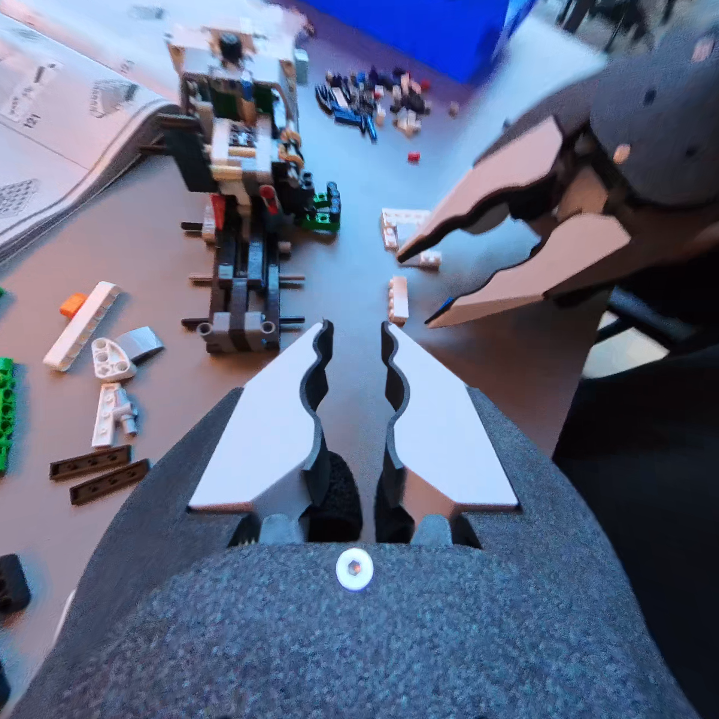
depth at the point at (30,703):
4.0 centimeters
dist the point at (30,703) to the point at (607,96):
24.9 centimeters
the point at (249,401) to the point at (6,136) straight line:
28.1 centimeters
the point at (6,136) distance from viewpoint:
20.0 centimeters
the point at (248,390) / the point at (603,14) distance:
380.8 centimeters
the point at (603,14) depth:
223.1 centimeters
